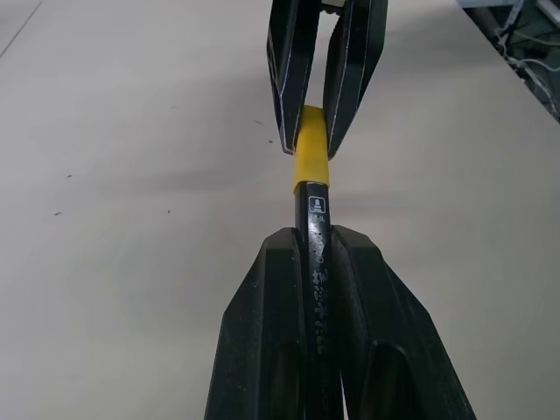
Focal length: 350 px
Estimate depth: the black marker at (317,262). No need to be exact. 0.09m.
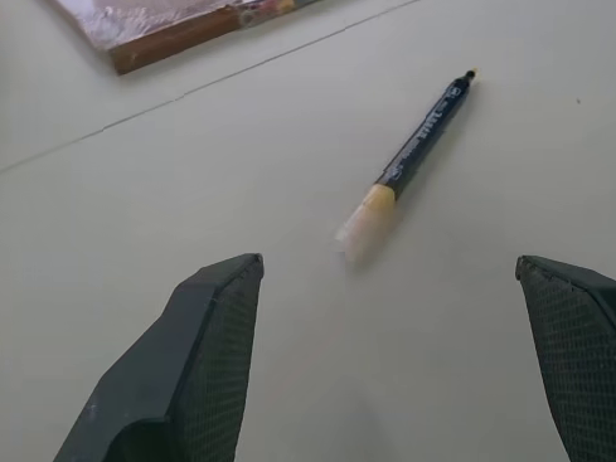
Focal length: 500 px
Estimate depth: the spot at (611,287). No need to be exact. 0.07m.
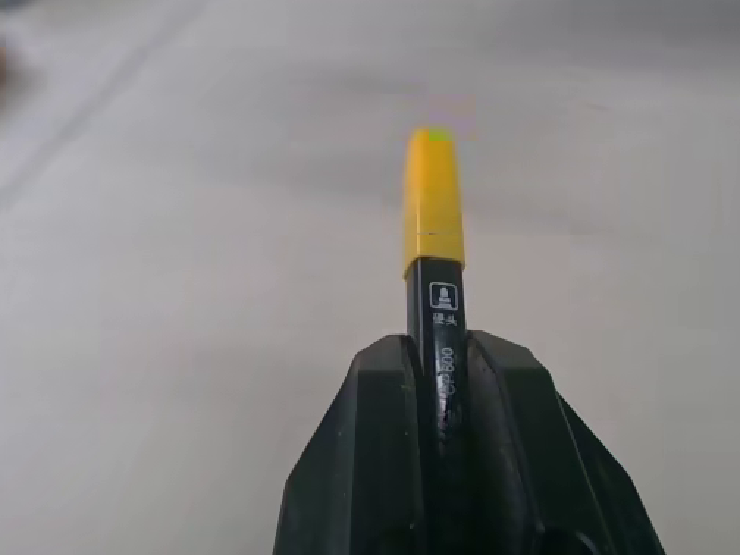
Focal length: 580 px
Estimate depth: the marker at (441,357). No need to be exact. 0.09m.
